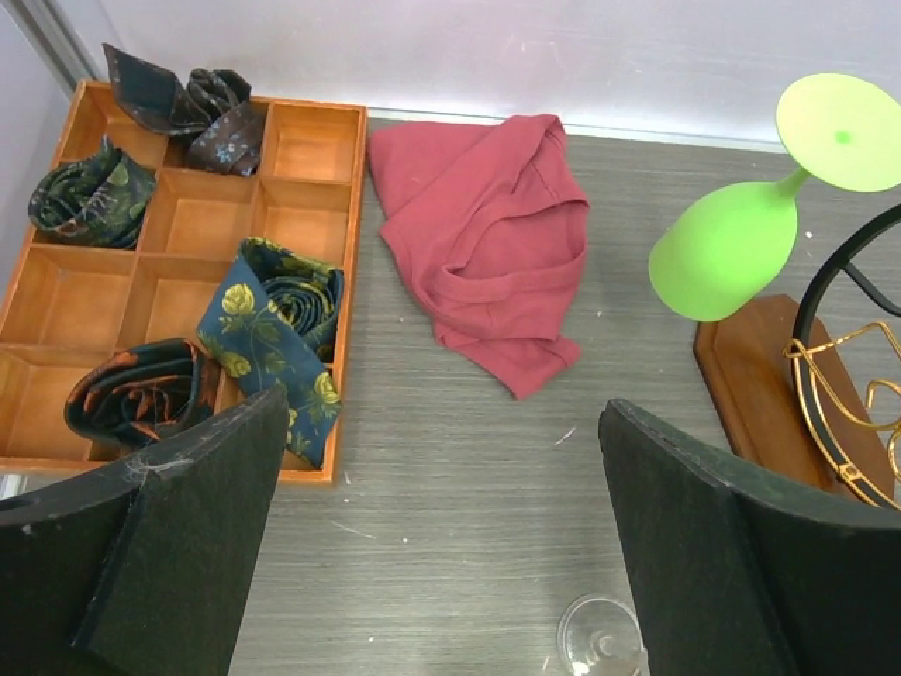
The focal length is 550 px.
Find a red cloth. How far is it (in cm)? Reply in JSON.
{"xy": [483, 203], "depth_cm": 51.3}
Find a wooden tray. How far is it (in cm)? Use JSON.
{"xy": [79, 303], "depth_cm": 46.6}
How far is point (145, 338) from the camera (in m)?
0.46
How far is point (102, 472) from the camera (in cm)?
9.0
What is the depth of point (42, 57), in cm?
50.3
